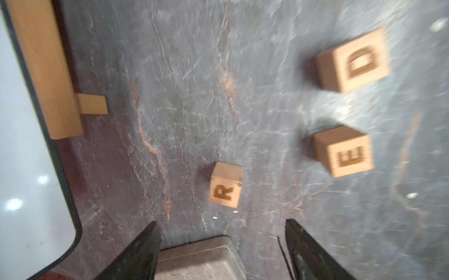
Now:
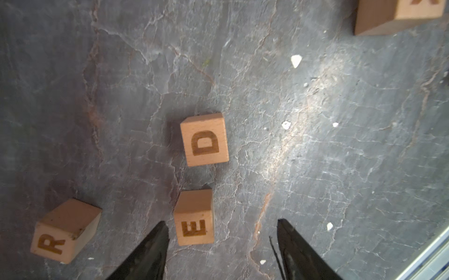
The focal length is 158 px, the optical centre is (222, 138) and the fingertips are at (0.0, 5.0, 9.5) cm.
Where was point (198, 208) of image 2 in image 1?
[352, 136]
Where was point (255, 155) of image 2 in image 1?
[398, 73]
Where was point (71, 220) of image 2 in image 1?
[230, 173]
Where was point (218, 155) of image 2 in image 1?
[376, 71]
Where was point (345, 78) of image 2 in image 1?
out of view
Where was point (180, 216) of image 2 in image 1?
[335, 147]
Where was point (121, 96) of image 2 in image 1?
[250, 57]
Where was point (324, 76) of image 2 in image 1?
out of view
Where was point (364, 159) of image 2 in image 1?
out of view
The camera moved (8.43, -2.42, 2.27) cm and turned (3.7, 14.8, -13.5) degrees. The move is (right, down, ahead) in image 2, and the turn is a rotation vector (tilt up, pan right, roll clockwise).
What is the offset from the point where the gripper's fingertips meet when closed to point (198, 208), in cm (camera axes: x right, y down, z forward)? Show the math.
Match in image 1: (352, 136)
Lens distortion: small
Corrected for the turn = (352, 136) rotated by (-3.7, -14.8, 13.5) degrees = (292, 167)
Parallax in x = 292 - 198 = 94 px
Pixels from centre = 292 - 222 = 70 px
Depth = (focal length × move right - pixels from centre × move ahead) / parallax = (158 × 8.43 - 70 × 2.27) / 94 = (1331.94 - 158.9) / 94 = 1173.04 / 94 = 12.5 cm
Right of the camera ≈ -1.9 cm
Down from the camera ≈ 5.2 cm
From the fingertips = (right, down, depth) - fingertips = (-1.9, 5.2, 12.5) - (0.0, 5.0, 9.5) = (-1.9, 0.2, 3.0) cm
Would closing now pinch that exact spot? no
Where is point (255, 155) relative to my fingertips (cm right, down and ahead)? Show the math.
Match in image 1: (398, 73)
Lens distortion: small
Corrected for the turn = (398, 73) rotated by (-3.7, -14.8, 13.5) degrees = (331, 126)
Parallax in x = 331 - 255 = 76 px
Pixels from centre = 331 - 222 = 109 px
Depth = (focal length × move right - pixels from centre × move ahead) / parallax = (158 × 8.43 - 109 × 2.27) / 76 = (1331.94 - 247.43) / 76 = 1084.51 / 76 = 14.3 cm
Right of the camera = (x - centre x) × depth / focal length = (255 - 222) × 14.3 / 158 = 3.0 cm
Down from the camera = (y - centre y) × depth / focal length = (155 - 138) × 14.3 / 158 = 1.5 cm
From the fingertips = (right, down, depth) - fingertips = (3.0, 1.5, 14.3) - (0.0, 5.0, 9.5) = (3.0, -3.5, 4.8) cm
Would closing now pinch that exact spot? no
